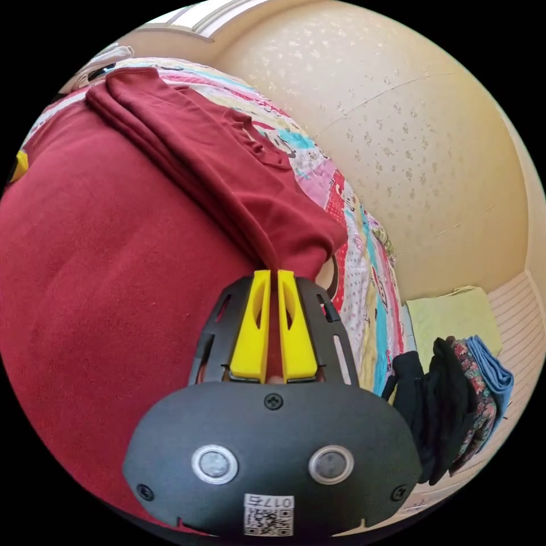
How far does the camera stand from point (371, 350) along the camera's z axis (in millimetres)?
324

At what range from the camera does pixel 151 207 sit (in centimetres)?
9.8

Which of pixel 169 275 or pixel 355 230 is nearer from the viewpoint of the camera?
pixel 169 275

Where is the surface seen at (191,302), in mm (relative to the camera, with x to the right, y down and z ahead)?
(-56, 17, 102)

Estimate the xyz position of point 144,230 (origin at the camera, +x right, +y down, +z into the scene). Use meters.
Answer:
(-0.092, -0.034, 0.091)

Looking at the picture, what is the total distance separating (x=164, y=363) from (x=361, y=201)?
161.3cm

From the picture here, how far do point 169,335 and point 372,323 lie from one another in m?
0.48

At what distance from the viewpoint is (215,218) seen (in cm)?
13.9

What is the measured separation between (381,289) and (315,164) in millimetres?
700

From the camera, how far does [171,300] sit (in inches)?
3.63

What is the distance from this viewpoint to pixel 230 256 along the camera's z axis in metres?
0.14

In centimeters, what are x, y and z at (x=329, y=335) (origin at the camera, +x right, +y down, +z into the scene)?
(2.8, 2.9, 7.3)

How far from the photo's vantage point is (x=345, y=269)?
34.7 centimetres

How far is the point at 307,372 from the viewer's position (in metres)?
0.06

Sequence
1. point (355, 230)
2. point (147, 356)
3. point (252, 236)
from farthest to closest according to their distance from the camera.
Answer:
point (355, 230)
point (252, 236)
point (147, 356)

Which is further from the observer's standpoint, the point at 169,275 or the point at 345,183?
the point at 345,183

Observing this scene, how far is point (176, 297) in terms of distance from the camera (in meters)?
0.10

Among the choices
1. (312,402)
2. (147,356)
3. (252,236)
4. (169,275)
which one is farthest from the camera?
(252,236)

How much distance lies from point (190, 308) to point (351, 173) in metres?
1.53

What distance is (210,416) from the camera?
0.04 meters

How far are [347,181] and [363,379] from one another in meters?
1.45

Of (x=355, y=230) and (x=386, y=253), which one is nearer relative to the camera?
(x=355, y=230)

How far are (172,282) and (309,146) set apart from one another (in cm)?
107.8
